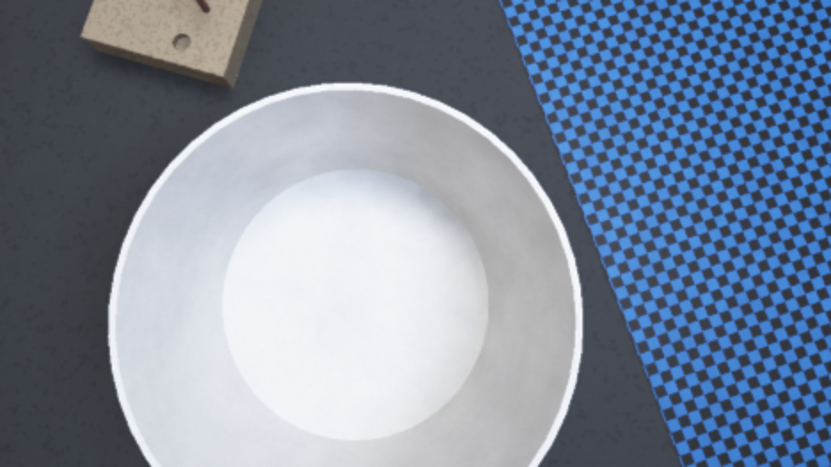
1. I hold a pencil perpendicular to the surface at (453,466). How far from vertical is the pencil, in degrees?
77 deg
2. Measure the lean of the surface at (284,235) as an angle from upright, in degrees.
90 deg
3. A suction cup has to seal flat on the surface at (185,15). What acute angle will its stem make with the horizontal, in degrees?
90 deg
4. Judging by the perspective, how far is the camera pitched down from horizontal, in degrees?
86 deg
